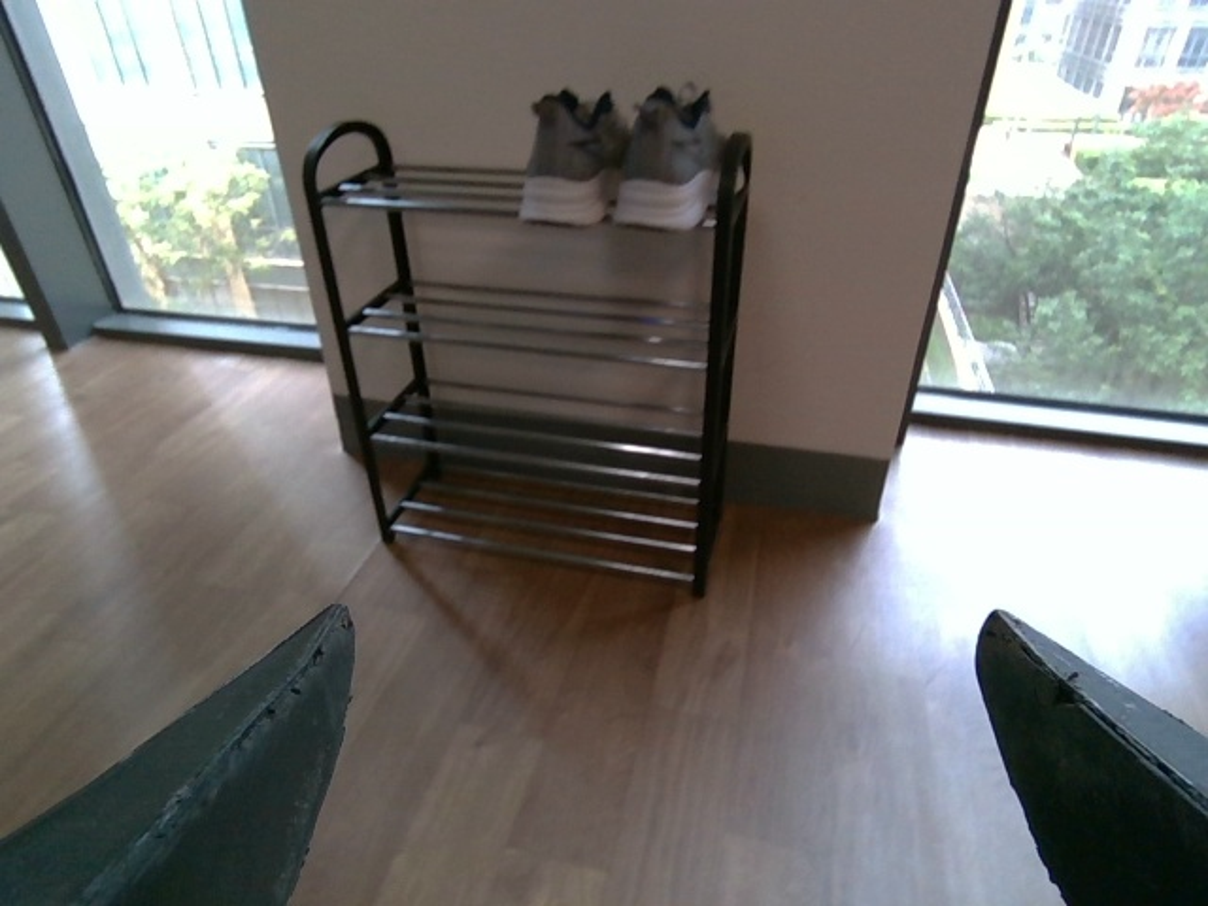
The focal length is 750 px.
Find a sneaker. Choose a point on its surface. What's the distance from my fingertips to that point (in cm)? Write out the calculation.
Where the fingertips would meet: at (663, 630), depth ≈ 10.0 cm
Sneaker: at (572, 174), depth ≈ 81.2 cm
Ahead = object depth − fingertip depth = 81.2 − 10.0 = 71.2 cm
Right of the fingertips ≈ -4.2 cm
Down from the fingertips ≈ -33.4 cm
Total distance = √(ahead² + right² + down²) = √(71.2² + (-4.2)² + (-33.4)²) = 78.8 cm
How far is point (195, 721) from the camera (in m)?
0.08
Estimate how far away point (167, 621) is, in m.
1.02
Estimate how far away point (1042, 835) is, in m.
0.09
